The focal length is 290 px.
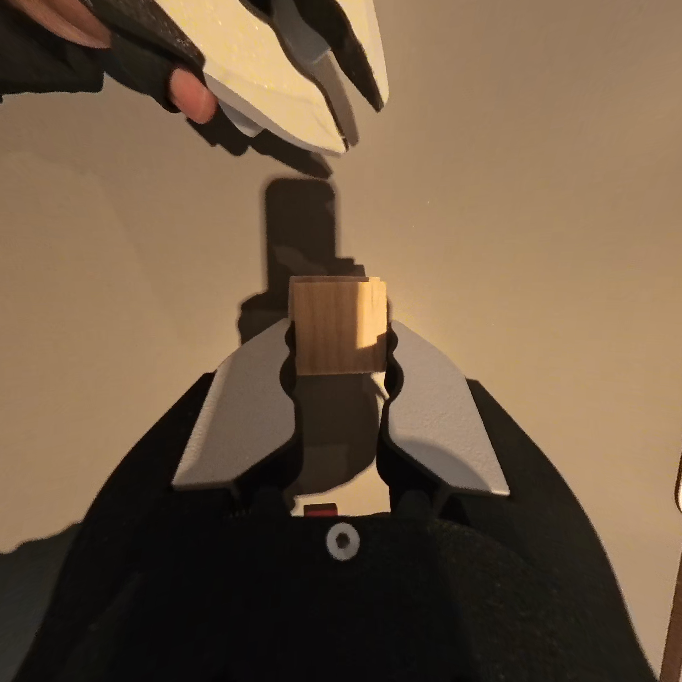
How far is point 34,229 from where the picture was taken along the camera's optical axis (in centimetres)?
19.1

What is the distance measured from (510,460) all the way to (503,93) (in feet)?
0.810

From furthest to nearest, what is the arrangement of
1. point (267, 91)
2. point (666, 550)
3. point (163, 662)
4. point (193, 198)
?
point (666, 550) → point (193, 198) → point (267, 91) → point (163, 662)

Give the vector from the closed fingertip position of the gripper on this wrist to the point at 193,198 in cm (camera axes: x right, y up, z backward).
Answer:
(-10.0, 8.6, -5.1)

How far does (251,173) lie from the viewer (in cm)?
19.4

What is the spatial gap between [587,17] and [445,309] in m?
0.214

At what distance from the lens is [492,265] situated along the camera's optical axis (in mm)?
210

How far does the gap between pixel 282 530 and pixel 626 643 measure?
53 millimetres

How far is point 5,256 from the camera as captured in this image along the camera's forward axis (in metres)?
0.192

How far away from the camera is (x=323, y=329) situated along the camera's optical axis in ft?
0.391

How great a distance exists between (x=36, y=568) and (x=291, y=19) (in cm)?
39.3

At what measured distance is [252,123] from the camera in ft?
0.442

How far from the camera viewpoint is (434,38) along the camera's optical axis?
0.623 feet

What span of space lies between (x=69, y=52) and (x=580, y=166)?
331 mm

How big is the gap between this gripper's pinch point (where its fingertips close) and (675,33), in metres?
0.310

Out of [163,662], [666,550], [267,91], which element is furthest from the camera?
[666,550]

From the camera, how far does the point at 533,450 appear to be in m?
0.069

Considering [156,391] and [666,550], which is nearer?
[156,391]

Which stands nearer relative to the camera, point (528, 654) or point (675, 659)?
point (528, 654)

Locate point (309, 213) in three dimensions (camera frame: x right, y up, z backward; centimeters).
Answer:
(-2.2, 8.9, -19.9)

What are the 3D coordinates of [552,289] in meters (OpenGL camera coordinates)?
(0.158, 0.038, -0.214)

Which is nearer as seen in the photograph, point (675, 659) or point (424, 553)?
point (424, 553)

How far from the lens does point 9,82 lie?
0.172 metres

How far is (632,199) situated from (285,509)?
0.303 m

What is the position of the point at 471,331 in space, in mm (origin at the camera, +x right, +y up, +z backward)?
(98, 7, -215)

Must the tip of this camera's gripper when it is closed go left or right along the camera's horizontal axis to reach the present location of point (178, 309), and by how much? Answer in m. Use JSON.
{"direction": "left", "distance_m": 0.114}

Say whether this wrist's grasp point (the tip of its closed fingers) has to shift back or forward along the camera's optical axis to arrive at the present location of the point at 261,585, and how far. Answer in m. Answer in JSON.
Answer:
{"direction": "back", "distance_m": 0.100}
